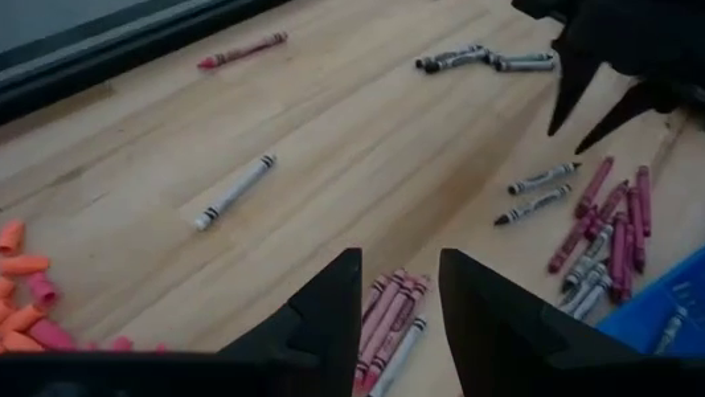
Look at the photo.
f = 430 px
### Camera distance of the spot at (483, 138)?
15.9 inches

### Please report the distance between the lens and the spot at (619, 85).
19.3 inches

### The spot at (525, 158) farther than the spot at (286, 256) by?
3.7 inches

### how far apart the spot at (184, 129) and the spot at (328, 183)
4.9 inches

### What is the true 3D distance from the spot at (286, 256) to the spot at (525, 158)?
9.6 inches

### Who's farther from the camera here, the spot at (617, 0) or the spot at (184, 129)?
The spot at (184, 129)

### If I'm looking through this camera, how far away is the spot at (328, 183)?
13.6 inches

### Compute the norm of the vector from the spot at (619, 85) to the spot at (617, 0).
11.9 inches

